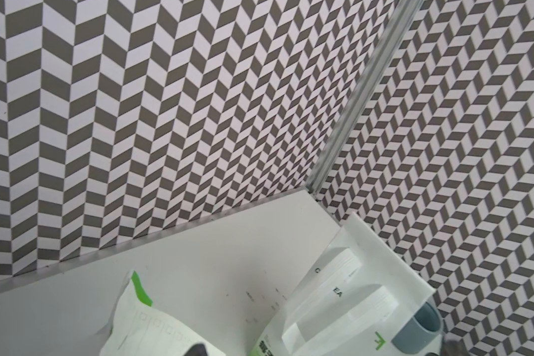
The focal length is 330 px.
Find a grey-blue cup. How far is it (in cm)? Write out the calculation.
Position in the image: (424, 325)
Opposite edges: (401, 351), (439, 313)
Apparent span = sqrt((439 - 401)^2 + (351 - 313)^2) = 54 px
Actual span ≈ 9.2 cm
Distance from the camera = focal length * actual span / apparent span = 330 * 9.2 / 54 = 56.2 cm
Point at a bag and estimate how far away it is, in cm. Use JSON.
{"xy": [361, 293], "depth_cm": 37.2}
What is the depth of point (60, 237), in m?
0.441
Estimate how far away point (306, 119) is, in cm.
70.1
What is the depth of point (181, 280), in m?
0.519
